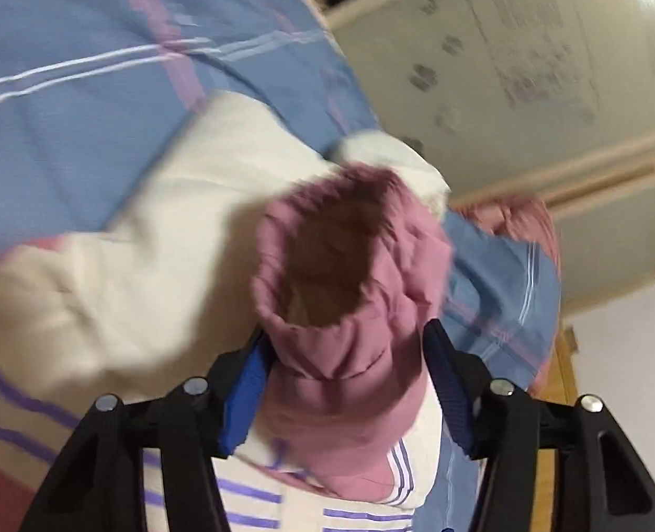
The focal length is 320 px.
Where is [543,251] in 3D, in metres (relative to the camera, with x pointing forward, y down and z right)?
(0.789, -0.033, 0.624)

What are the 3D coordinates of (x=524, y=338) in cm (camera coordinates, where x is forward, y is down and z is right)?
(70.9, 19.6, 50.2)

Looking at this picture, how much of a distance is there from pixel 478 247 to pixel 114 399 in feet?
2.978

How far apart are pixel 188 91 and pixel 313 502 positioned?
36.0 cm

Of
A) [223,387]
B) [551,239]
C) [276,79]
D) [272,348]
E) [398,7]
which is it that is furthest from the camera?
[551,239]

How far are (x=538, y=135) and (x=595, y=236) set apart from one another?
2.046ft

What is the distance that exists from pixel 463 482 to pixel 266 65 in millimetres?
1009

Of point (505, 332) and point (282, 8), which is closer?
point (282, 8)

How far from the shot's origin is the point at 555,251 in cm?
82.9

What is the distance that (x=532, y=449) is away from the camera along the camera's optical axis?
0.163 feet

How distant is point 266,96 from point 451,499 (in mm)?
844

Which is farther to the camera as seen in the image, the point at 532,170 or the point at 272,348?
the point at 532,170

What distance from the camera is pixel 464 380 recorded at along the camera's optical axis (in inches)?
3.20

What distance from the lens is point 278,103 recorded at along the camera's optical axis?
36.8cm

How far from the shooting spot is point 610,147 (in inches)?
30.09

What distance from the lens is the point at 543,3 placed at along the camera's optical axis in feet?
1.706

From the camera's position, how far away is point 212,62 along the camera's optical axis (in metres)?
0.273

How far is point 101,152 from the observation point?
0.495ft

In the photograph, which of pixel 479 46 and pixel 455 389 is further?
pixel 479 46

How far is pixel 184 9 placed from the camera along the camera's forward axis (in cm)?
24.9

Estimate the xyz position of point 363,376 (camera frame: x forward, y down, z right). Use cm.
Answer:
(10.8, 3.8, 1.2)

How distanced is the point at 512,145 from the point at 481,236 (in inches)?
14.17

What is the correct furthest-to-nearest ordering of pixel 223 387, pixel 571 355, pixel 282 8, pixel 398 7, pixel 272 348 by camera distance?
pixel 571 355
pixel 398 7
pixel 282 8
pixel 272 348
pixel 223 387
